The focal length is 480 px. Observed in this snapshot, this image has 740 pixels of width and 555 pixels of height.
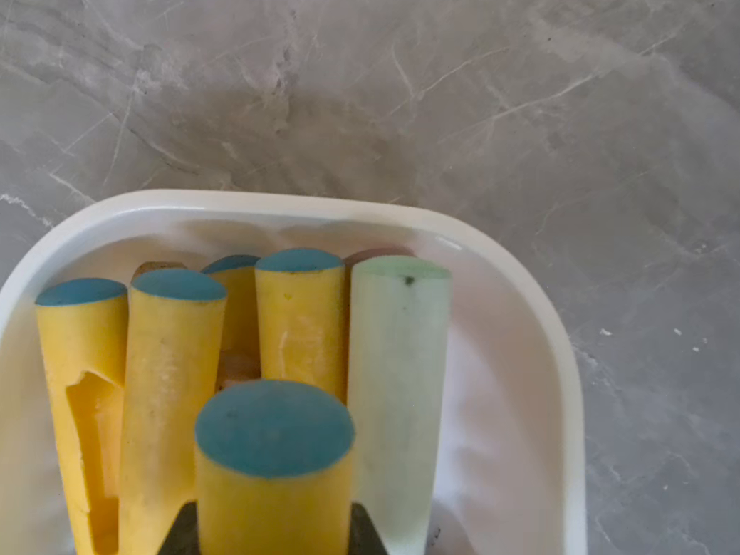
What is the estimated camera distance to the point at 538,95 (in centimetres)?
23.1

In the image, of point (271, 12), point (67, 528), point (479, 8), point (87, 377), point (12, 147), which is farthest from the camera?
point (479, 8)

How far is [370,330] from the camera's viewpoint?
12.5cm

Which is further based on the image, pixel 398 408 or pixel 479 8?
pixel 479 8

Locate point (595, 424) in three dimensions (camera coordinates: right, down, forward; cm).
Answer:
(8.4, 5.4, 21.8)

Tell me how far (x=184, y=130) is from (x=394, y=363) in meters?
0.137

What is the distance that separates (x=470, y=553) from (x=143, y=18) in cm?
24.0

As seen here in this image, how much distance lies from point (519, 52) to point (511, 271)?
0.421 feet

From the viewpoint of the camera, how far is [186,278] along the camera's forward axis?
0.125 m

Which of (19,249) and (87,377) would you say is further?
(19,249)

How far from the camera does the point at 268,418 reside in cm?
7.6

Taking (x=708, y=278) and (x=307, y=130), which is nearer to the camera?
(x=307, y=130)

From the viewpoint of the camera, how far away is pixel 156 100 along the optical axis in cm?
19.5

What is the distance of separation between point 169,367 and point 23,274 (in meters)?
0.050

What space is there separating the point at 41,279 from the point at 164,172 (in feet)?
0.276

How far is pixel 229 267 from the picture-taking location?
14.1 centimetres

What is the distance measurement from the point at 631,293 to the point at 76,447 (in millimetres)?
217

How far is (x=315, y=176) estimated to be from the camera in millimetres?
206

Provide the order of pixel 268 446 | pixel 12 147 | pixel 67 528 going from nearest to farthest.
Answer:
1. pixel 268 446
2. pixel 67 528
3. pixel 12 147

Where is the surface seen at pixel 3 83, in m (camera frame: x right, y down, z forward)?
(-0.162, -0.081, 0.180)

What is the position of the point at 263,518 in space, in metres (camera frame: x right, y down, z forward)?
(-0.016, 0.032, 0.068)

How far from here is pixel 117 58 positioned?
19.3 cm

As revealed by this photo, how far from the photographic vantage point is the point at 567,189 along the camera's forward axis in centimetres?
22.9
